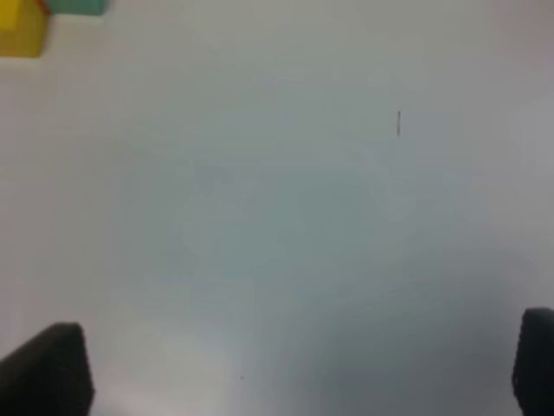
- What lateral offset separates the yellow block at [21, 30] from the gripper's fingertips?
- It's 17.8 cm to the left.
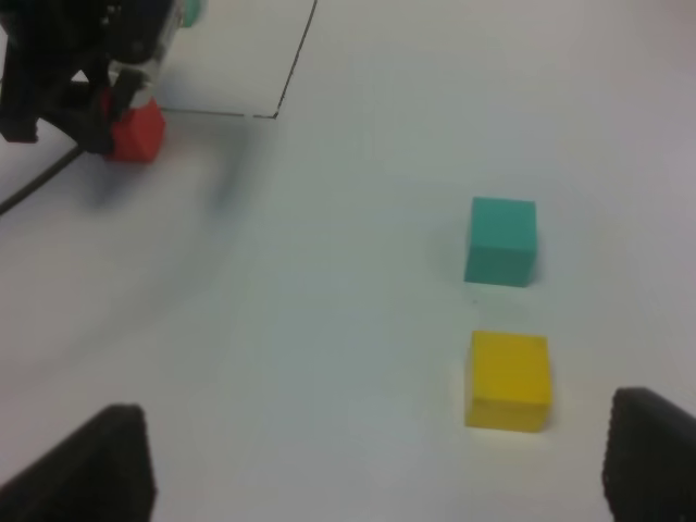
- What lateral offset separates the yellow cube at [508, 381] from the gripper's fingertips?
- It's 8.6 cm to the right.
